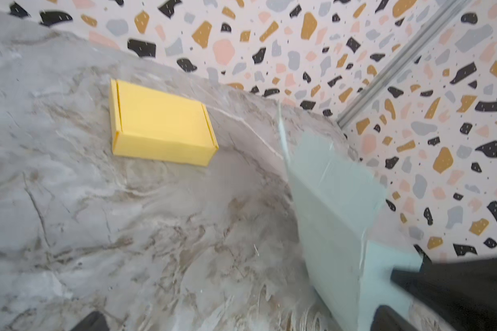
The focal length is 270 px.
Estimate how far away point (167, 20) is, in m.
0.537
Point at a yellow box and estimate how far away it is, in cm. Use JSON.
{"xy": [161, 125], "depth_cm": 39.9}
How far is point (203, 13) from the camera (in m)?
0.547
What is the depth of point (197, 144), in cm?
41.7
